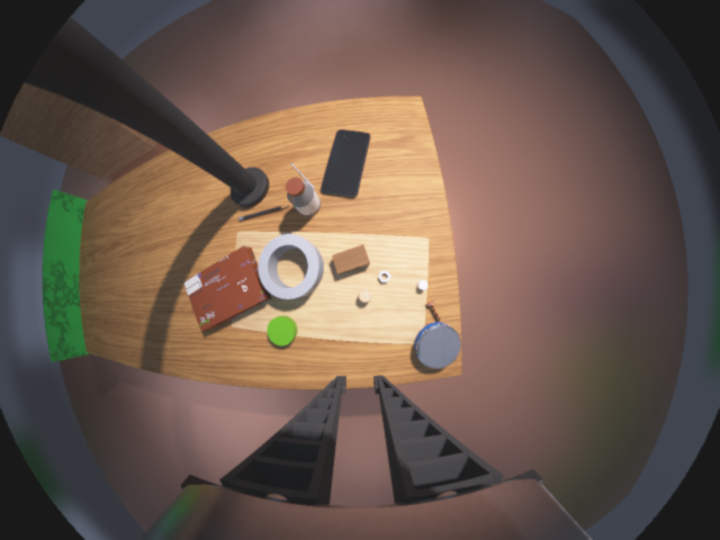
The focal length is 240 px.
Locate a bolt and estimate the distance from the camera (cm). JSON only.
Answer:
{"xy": [431, 305], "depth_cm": 42.7}

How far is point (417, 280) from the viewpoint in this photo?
440 millimetres

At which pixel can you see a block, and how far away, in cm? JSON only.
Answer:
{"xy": [351, 259], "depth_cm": 41.9}

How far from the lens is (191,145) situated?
223mm

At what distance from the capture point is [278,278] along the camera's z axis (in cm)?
44.1

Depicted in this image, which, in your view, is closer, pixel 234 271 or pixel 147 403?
pixel 234 271

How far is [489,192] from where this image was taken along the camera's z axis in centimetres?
110.6

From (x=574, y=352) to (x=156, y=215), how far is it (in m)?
2.111

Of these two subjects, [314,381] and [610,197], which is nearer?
[314,381]

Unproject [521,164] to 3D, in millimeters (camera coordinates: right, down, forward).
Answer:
(963, -628, 1107)

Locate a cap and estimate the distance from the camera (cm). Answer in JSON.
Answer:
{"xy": [281, 330], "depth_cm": 42.1}

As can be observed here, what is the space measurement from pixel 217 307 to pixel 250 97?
5.032 ft

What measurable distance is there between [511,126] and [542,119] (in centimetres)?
37.8

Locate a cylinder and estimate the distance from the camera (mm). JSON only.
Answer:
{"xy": [365, 296], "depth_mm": 418}

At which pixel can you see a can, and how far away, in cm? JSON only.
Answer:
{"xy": [438, 345], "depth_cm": 39.7}

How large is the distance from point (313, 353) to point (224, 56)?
244.6 cm

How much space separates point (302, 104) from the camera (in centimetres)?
117.7

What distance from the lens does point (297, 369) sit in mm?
440

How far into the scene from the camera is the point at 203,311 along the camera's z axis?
0.418 m

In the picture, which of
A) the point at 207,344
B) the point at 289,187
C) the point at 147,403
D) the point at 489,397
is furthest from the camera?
the point at 147,403

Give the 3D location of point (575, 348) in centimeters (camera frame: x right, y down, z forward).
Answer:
(137.5, 49.9, 103.1)

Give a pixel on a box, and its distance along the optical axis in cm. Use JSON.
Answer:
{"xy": [226, 289], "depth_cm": 41.8}

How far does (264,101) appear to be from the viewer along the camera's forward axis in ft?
3.908
